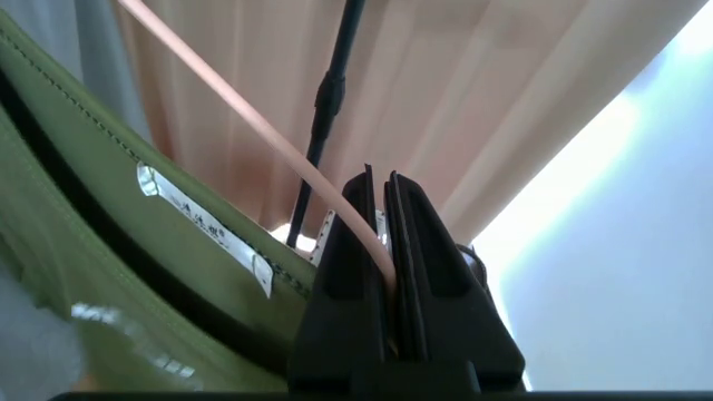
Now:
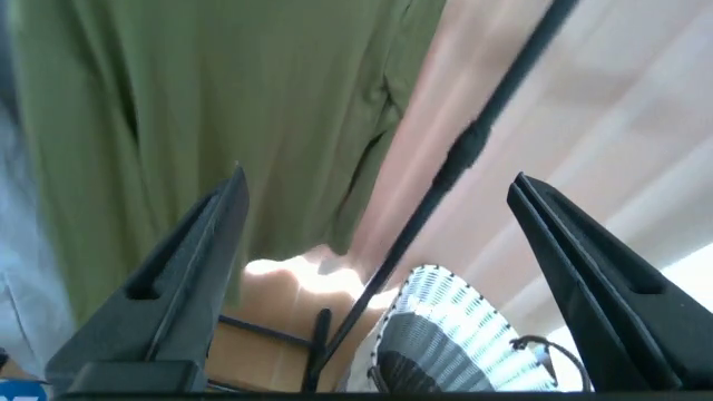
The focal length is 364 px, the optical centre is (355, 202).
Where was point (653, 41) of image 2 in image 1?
out of view
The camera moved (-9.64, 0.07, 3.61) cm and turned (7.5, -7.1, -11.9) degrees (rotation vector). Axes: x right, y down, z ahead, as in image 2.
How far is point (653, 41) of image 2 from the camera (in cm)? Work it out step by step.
Same point in image 1: out of view, so can't triangulate
Estimated depth ≈ 55.5 cm
